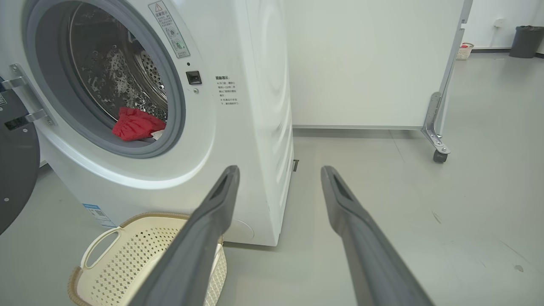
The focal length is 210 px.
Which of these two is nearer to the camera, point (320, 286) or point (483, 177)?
point (320, 286)

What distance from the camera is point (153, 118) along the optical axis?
51.7 centimetres

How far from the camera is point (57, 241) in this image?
2.134 ft

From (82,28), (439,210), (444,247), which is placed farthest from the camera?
(439,210)

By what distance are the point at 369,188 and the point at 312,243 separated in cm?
30.4

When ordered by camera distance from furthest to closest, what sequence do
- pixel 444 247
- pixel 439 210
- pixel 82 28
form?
pixel 439 210 > pixel 444 247 > pixel 82 28

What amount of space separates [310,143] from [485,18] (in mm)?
2685

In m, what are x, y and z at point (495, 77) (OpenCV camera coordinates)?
(1.811, -0.748, 1.566)

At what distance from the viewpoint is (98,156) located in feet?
1.565

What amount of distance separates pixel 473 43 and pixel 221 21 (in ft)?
10.435

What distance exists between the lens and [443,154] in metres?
0.744

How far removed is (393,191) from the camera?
679 mm

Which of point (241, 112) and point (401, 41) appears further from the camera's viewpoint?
point (401, 41)

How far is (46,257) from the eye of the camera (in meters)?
0.602

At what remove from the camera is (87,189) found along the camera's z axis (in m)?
0.533

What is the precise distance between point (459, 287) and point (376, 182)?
371mm

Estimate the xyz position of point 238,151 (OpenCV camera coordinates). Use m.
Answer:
(-0.059, -0.032, 0.371)

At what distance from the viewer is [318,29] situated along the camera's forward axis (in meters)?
0.731

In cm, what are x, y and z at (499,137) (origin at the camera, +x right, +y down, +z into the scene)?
(100.6, -14.3, 86.2)

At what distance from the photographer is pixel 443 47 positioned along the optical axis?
68.4cm

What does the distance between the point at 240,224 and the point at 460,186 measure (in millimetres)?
718

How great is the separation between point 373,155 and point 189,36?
79.7 cm
